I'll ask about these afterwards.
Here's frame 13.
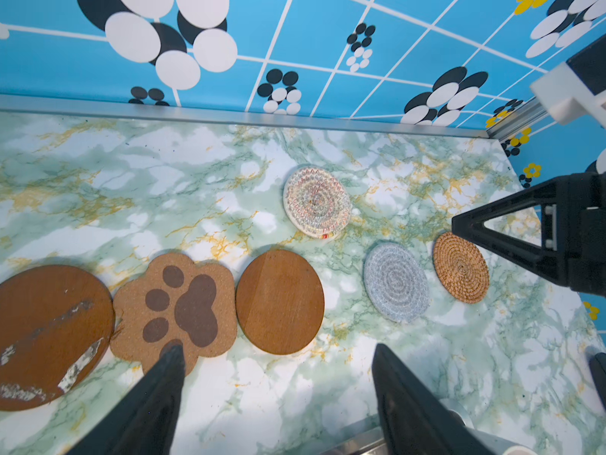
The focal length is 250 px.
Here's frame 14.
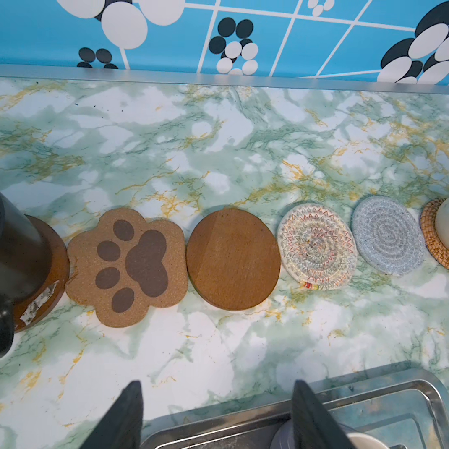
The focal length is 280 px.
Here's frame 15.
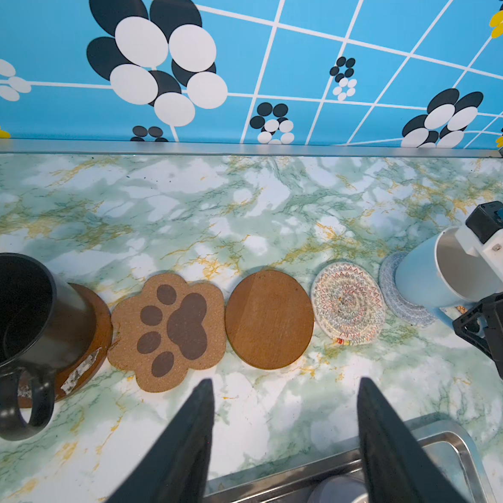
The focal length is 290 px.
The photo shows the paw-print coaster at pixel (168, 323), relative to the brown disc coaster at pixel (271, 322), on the left.
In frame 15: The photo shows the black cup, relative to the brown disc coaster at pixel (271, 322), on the left.
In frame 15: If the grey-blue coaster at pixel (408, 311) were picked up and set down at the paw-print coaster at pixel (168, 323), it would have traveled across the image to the left.
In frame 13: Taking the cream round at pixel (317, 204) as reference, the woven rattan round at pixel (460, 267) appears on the right side in the photo.
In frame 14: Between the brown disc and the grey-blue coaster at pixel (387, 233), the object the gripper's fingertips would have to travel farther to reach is the grey-blue coaster.
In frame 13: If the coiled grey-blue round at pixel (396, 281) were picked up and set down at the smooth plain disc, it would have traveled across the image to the left.
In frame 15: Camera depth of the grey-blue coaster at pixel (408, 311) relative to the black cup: farther.
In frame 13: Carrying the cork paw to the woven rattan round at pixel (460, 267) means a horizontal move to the right in the frame.
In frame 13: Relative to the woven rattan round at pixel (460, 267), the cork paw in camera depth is closer.
